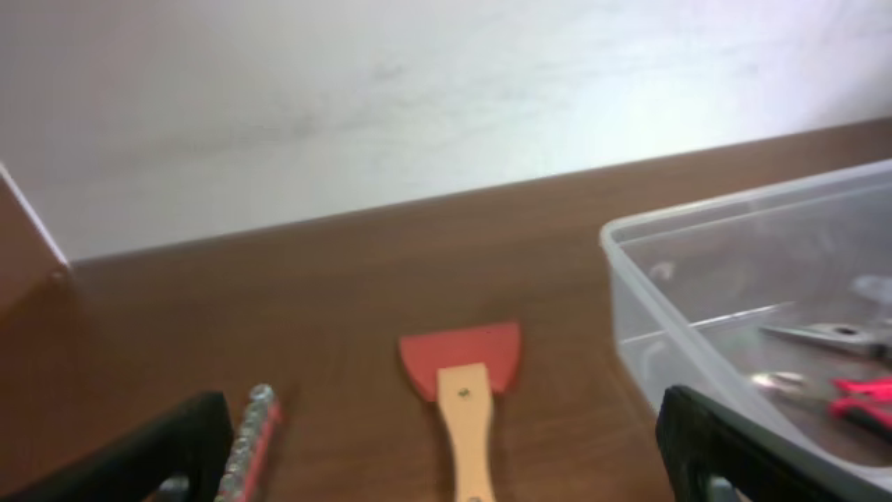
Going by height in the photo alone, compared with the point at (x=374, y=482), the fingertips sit higher.
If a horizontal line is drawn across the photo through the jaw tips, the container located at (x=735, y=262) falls above it.
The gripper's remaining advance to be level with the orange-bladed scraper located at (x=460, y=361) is 0.195 m.
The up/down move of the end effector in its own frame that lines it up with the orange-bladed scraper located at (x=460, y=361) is 0.148 m down.
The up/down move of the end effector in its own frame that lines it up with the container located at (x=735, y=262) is 0.074 m down.
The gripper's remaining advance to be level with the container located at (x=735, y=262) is 0.210 m.
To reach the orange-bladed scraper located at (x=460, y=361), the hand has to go right.
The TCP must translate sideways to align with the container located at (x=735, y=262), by 0.203 m right.
